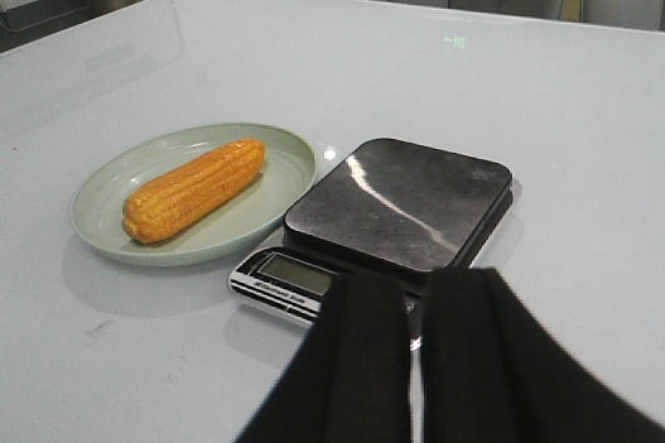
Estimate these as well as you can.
**will need to grip the corn, how wide is it
A) 15mm B) 26mm C) 73mm D) 44mm**
D

**Before I go further, how long is the corn?
A) 420mm B) 230mm C) 126mm D) 767mm**
C

